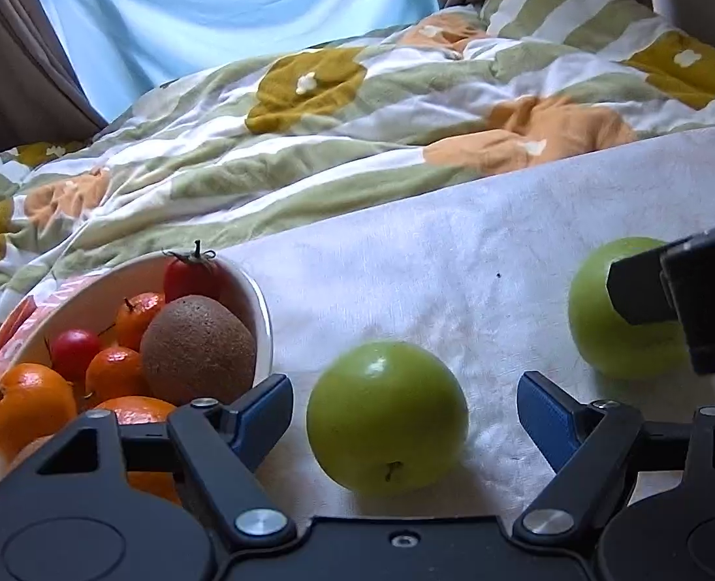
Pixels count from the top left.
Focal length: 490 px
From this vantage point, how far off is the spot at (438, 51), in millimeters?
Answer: ~781 mm
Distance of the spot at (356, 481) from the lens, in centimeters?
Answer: ~14.8 cm
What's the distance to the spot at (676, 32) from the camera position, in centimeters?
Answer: ~66.1 cm
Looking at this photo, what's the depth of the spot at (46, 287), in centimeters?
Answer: ~77.3 cm
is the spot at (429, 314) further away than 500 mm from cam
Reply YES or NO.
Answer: NO
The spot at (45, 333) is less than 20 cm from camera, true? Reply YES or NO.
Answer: NO
